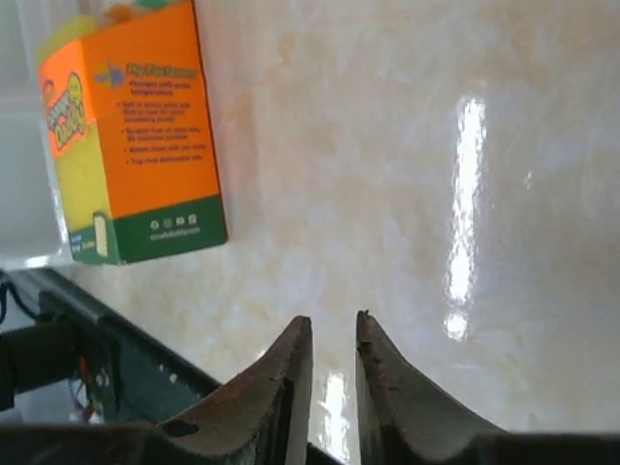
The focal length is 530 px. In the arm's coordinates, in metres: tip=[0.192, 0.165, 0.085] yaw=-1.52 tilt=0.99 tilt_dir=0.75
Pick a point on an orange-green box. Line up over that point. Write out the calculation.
Orange-green box: at (123, 88)
Going straight down, the gripper lands at: (467, 283)
Offset right in the picture ~ -0.169 m
Offset up in the picture ~ 0.081 m
Picture right, in the arm's axes = (cos(yaw), sin(yaw)) = (cos(-1.52), sin(-1.52)) = (0.051, -0.999)
Picture up, in the arm's axes = (-sin(yaw), cos(yaw)) = (0.999, 0.051)
Move = offset right * picture right + offset up * picture up = -0.169 * (0.051, -0.999) + 0.081 * (0.999, 0.051) = (0.072, 0.173) m
Target = tip + move = (0.192, 0.165) + (0.072, 0.173) = (0.264, 0.338) m
Length of the move = sqrt(0.072**2 + 0.173**2) = 0.187 m
Lined up to begin with (within 0.02 m)? 0.187 >= 0.02, so no
